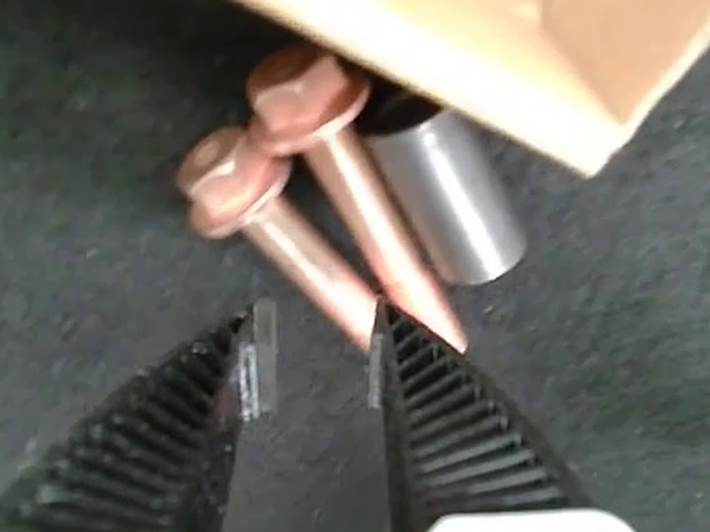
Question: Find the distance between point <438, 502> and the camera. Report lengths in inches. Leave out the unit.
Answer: 3.4

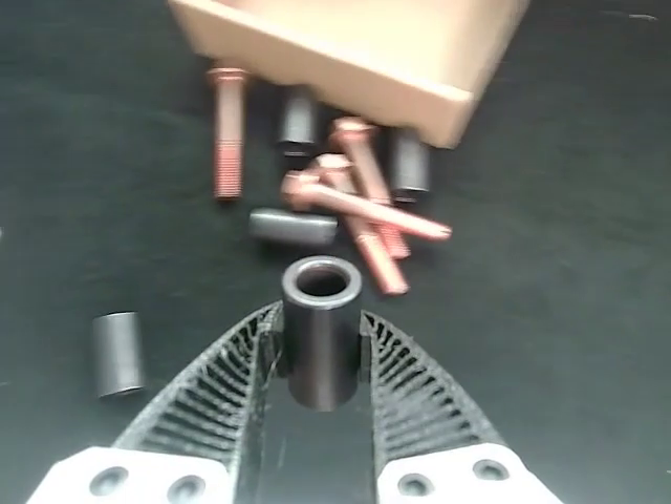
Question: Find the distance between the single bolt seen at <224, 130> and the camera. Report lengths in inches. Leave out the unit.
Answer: 9.8

